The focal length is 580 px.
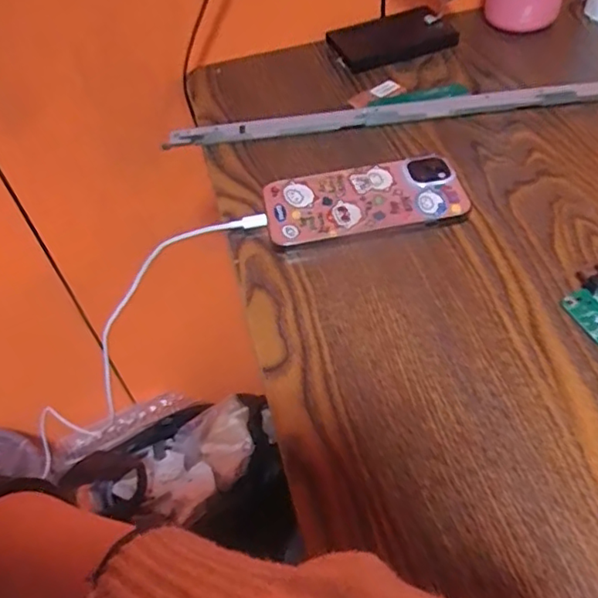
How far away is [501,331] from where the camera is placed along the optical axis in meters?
0.35

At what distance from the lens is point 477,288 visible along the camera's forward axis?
37.6 cm

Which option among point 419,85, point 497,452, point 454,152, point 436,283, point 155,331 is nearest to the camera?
point 497,452

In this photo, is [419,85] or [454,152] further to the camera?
[419,85]

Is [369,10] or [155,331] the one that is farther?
[155,331]

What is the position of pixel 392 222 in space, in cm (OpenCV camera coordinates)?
(6.5, -5.3, 41.1)

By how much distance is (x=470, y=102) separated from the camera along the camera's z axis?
49.0cm

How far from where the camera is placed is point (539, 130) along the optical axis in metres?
0.47

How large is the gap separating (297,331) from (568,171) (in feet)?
0.79

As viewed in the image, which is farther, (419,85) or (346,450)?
(419,85)

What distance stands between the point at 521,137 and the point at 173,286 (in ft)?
1.96

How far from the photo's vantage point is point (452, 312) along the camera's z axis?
14.43 inches

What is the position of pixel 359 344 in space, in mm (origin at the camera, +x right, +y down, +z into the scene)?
(38, 29, 361)

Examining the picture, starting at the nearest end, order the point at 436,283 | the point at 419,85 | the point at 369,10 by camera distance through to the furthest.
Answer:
the point at 436,283, the point at 419,85, the point at 369,10

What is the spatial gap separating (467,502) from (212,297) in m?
0.73

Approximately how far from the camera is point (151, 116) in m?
0.65

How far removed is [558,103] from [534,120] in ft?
0.09

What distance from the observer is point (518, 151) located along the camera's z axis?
1.499 ft

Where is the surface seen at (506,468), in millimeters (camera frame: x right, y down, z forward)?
(108, 88, 301)

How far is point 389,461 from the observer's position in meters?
0.31

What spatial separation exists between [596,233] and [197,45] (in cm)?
38.2

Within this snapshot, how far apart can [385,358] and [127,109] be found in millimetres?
423

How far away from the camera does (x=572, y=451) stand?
0.30 m
